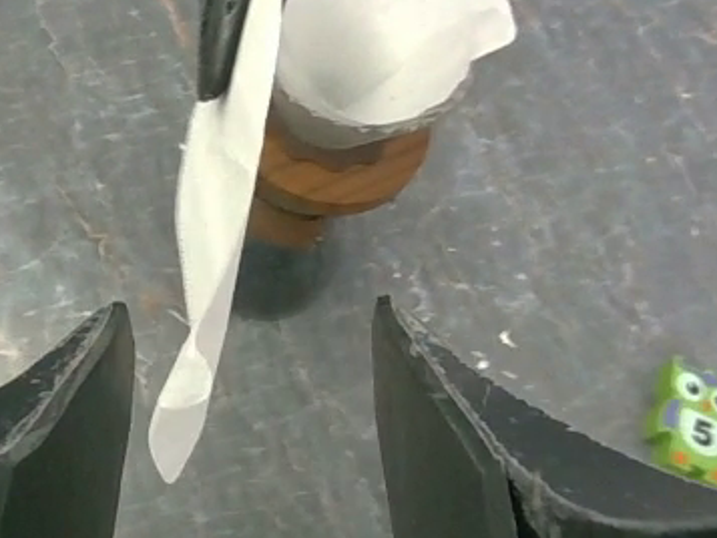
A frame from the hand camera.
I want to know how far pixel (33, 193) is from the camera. 47.9 centimeters
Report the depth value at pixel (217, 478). 44.6 centimeters
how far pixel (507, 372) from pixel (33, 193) 29.5 centimeters
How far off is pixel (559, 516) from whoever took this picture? 6.4 centimeters
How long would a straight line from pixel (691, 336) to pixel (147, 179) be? 35.8 centimeters
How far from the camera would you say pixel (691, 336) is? 58.3 centimeters
